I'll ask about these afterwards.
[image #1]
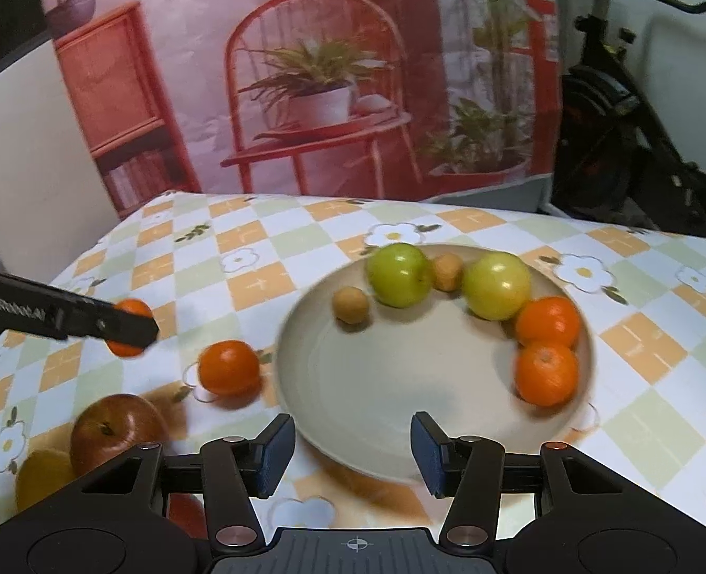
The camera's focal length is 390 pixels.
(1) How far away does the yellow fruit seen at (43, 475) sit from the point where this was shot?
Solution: 150 millimetres.
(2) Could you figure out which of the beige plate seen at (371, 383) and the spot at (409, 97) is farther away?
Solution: The spot at (409, 97).
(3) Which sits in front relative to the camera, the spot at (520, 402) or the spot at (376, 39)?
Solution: The spot at (520, 402).
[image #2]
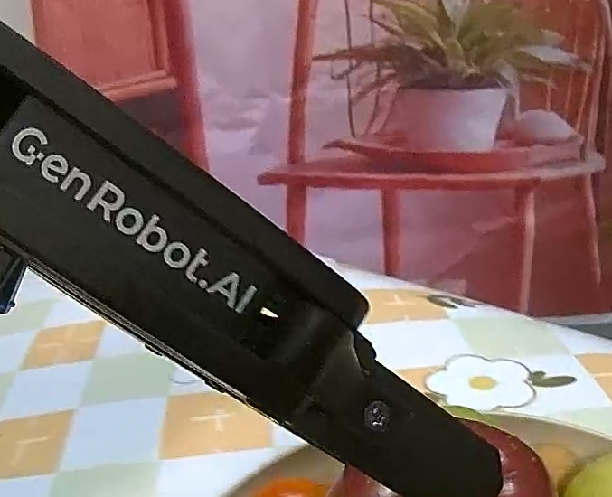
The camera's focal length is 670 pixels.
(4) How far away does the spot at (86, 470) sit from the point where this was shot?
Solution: 299 millimetres.
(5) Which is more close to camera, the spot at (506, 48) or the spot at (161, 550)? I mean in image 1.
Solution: The spot at (161, 550).
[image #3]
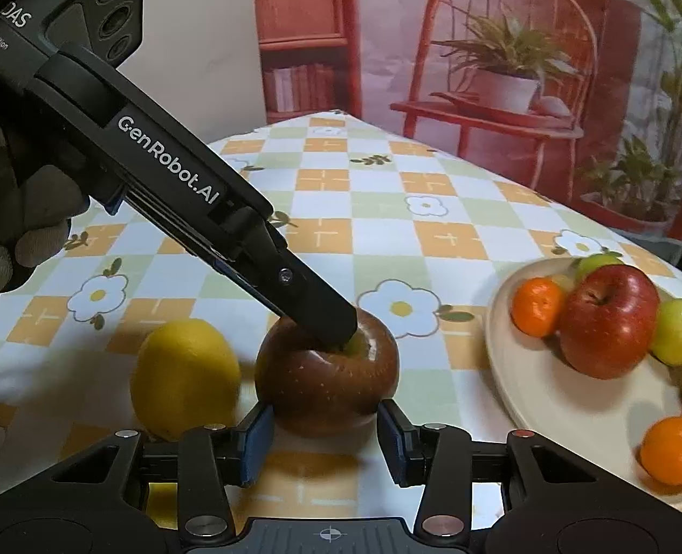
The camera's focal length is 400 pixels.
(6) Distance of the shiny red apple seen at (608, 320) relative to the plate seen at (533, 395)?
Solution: 60 millimetres.
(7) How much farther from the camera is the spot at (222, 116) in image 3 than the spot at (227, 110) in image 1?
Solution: 377 millimetres.
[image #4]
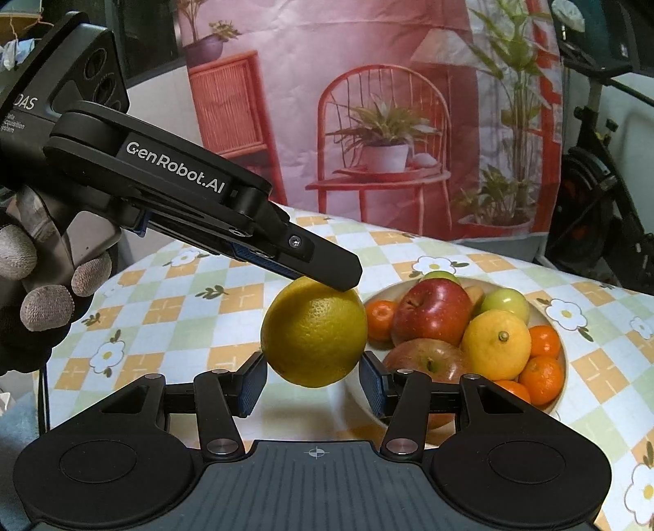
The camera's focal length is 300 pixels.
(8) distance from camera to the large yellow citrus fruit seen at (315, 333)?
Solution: 124 millimetres.
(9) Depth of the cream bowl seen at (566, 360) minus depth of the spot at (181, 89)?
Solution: -746 millimetres.
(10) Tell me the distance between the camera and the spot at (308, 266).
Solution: 128 millimetres.
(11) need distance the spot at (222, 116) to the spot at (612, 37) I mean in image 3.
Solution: 1097 millimetres.
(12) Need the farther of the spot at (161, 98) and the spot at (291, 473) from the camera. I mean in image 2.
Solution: The spot at (161, 98).
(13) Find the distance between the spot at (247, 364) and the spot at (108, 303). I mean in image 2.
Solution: 18 millimetres.
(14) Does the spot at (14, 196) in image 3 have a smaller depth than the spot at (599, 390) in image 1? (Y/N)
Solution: Y.
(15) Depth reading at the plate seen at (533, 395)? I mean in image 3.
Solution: 199 millimetres.
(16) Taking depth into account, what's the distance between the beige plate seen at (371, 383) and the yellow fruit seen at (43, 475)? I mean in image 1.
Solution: 210 millimetres.
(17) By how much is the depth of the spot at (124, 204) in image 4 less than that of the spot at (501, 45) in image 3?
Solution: 587 millimetres.
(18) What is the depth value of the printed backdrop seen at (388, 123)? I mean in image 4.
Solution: 773 millimetres.
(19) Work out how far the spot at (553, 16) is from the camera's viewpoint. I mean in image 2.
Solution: 801 millimetres.
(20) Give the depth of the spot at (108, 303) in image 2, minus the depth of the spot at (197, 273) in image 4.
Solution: -365 millimetres.
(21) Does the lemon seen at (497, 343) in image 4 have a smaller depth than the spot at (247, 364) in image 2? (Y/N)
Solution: N.
